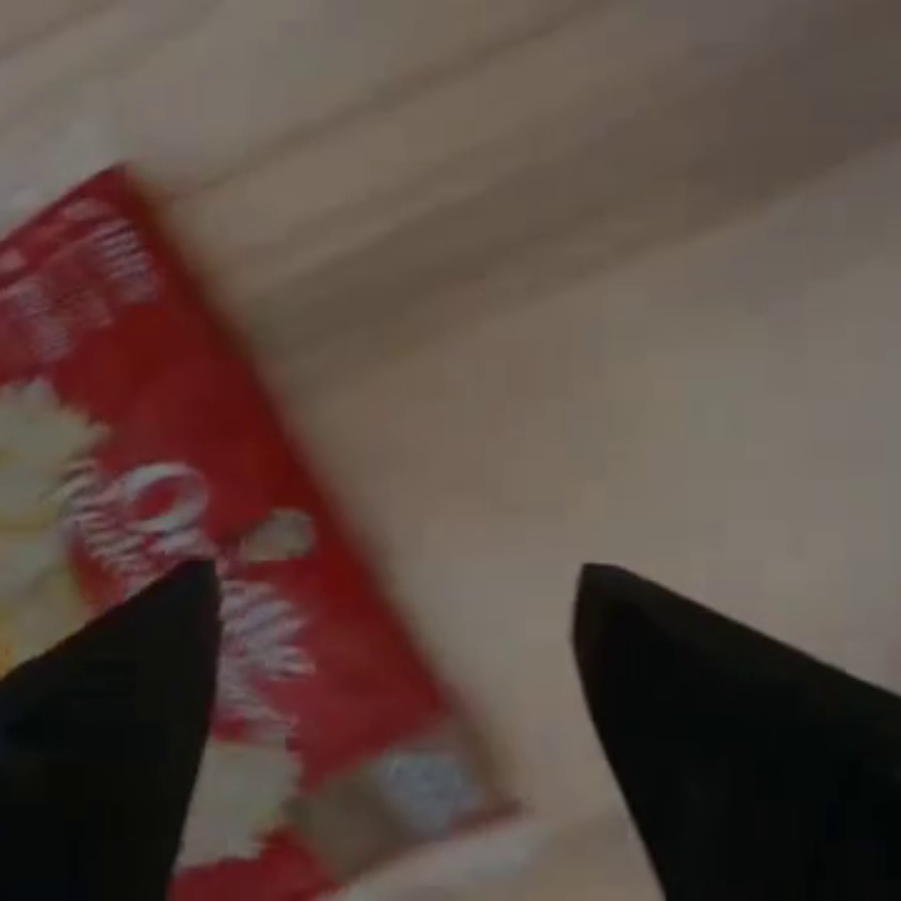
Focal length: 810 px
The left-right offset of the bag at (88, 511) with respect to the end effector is 6cm to the left.
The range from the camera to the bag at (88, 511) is 17cm.
